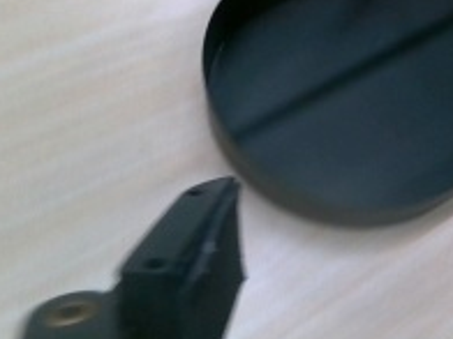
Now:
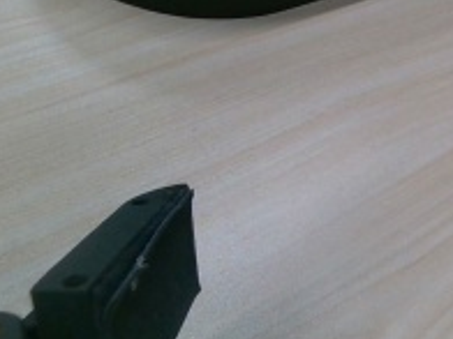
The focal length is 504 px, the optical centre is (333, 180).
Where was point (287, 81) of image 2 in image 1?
[444, 288]
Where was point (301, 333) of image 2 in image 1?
out of view
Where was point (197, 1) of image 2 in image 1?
[370, 223]
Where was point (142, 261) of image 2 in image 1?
on the gripper
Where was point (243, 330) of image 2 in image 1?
out of view
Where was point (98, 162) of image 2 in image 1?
out of view
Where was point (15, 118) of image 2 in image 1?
out of view
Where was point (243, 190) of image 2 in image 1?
out of view
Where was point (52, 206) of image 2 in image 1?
out of view
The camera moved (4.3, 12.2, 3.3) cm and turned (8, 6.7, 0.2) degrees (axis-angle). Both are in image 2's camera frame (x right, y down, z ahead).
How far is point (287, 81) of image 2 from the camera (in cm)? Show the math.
Same point in image 1: (444, 288)
Lens distortion: small
With the camera's turn undone = (444, 288) rotated by (-8, -6.7, -0.2) degrees = (387, 361)
Disparity in y = 361 − 81 = 280 px
Pixels from centre = 361 − 180 = 181 px
Depth = (focal length × move down − pixels from centre × move ahead) ÷ disparity = (504 × 12.2 − 181 × 3.3) ÷ 280 = (6148.8 − 597.3) ÷ 280 = 5551.5 ÷ 280 = 19.8 cm
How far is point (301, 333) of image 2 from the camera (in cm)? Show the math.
Same point in image 1: out of view, so can't triangulate
Depth ≈ 14.8 cm
